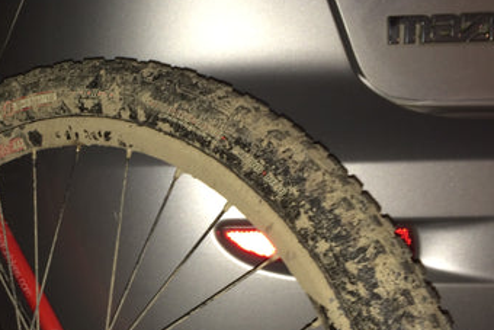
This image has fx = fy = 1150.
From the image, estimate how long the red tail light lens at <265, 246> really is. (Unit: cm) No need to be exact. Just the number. 19
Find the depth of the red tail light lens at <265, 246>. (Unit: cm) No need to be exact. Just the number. 110
